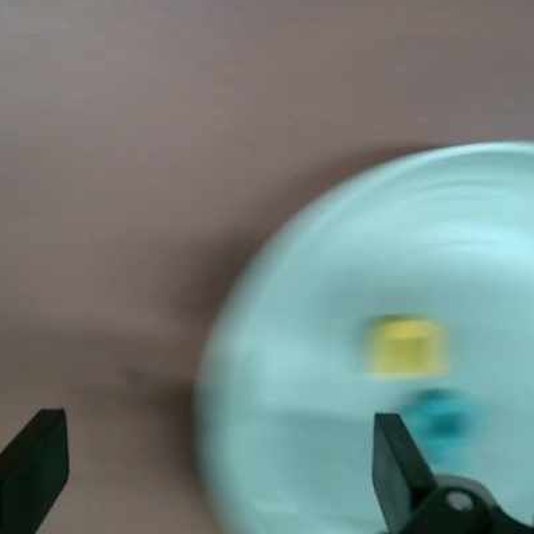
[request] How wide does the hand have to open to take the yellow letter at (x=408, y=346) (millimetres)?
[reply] Approximately 32 mm.
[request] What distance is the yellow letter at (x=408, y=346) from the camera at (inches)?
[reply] Estimated at 8.1 in.
